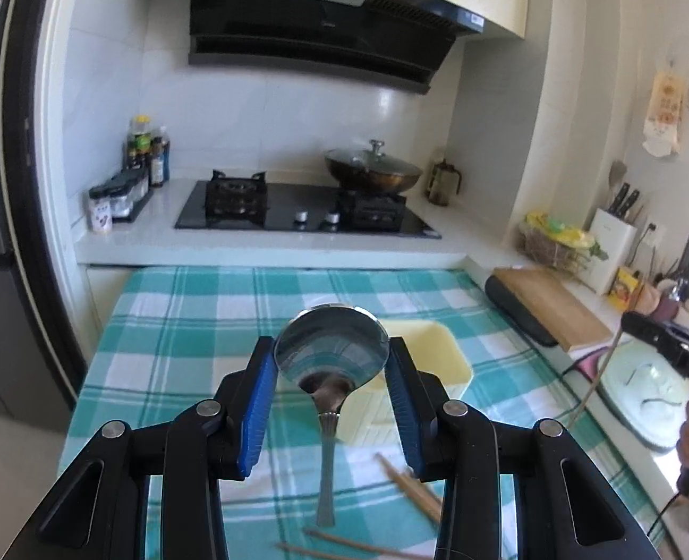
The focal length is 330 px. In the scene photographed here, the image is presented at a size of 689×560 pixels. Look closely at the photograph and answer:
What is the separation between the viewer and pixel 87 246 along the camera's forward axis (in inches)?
23.28

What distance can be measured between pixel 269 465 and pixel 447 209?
1166 mm

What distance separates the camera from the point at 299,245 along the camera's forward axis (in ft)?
2.505

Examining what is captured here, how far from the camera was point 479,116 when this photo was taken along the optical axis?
1083 millimetres

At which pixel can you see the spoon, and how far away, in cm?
[330,357], 12.0 cm

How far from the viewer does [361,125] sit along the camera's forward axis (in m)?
1.183

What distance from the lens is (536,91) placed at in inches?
31.16

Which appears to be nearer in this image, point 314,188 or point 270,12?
point 270,12

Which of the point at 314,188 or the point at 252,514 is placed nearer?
the point at 252,514

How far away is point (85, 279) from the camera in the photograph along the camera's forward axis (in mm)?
629

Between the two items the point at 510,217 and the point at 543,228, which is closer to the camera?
the point at 543,228

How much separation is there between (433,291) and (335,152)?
541 millimetres

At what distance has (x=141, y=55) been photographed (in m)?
0.772

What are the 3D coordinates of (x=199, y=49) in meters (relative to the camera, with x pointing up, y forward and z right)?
(0.746, 0.796, -0.466)

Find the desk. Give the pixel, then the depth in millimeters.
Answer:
(184, 315), 563 millimeters

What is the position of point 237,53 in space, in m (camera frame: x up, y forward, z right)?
(0.740, 0.848, -0.344)

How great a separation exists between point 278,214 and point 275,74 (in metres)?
0.561

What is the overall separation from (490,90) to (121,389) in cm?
138.6

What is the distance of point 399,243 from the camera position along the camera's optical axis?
34.58 inches
